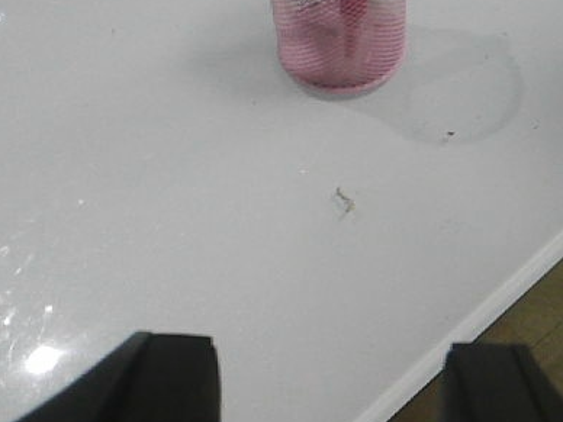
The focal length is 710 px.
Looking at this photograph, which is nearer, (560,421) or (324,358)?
(560,421)

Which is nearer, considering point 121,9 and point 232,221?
point 232,221

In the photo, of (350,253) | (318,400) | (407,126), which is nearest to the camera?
(318,400)

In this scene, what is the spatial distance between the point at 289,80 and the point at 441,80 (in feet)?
0.304

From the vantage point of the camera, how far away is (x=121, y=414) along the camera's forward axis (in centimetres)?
9.5

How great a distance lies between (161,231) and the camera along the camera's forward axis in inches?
15.49

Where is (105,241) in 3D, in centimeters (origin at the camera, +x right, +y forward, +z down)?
(-9.5, 39.5, 1.7)

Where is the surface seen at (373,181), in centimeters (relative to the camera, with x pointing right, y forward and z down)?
(5.1, 39.1, -1.6)

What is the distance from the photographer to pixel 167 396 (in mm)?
98

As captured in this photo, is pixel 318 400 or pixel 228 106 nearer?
pixel 318 400

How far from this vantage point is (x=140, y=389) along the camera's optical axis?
10.1 centimetres

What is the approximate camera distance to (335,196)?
39.0cm

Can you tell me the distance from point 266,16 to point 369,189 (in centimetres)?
15.4

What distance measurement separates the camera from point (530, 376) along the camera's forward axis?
0.100 m

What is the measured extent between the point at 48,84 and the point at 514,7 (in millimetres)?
299

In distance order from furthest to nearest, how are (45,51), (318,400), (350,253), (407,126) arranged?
(45,51) > (407,126) > (350,253) > (318,400)

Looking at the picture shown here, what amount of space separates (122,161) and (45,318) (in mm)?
101

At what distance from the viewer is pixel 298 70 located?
16.92 inches

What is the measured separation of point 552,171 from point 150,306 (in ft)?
0.738

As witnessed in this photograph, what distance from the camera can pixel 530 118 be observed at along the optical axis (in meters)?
0.399

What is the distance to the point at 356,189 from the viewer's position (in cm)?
39.1

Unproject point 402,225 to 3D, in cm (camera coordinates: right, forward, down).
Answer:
(6.4, 37.4, 0.8)

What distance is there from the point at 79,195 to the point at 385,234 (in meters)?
0.175
